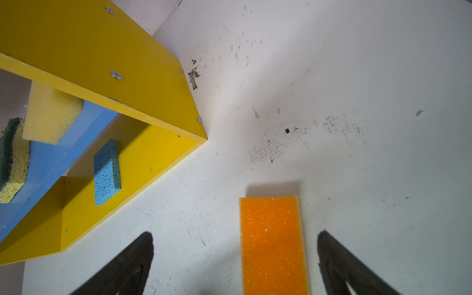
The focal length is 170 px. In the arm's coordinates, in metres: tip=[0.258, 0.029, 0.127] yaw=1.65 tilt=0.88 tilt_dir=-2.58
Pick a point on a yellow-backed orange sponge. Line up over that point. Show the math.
Yellow-backed orange sponge: pixel (272, 243)
Spot straight below the gripper: (280, 221)
Gap right in the picture ~ -0.011 m
Gap up in the picture ~ -0.021 m
Picture right, in the arm's axes = (cos(yaw), sin(yaw)) = (cos(1.65), sin(1.65)) = (-0.079, 0.997)
Picture up, in the arm's axes = (-sin(yaw), cos(yaw)) = (-0.997, -0.079)
Move = gap right * picture right + gap up * picture up = -0.011 * (-0.079, 0.997) + (-0.021) * (-0.997, -0.079) = (0.022, -0.009) m
Target = tip + move = (0.258, 0.029) + (0.022, -0.009) = (0.280, 0.020) m
Length of the move = sqrt(0.022**2 + (-0.009)**2) = 0.024 m
Already lined up (within 0.02 m)? 0.024 >= 0.02, so no
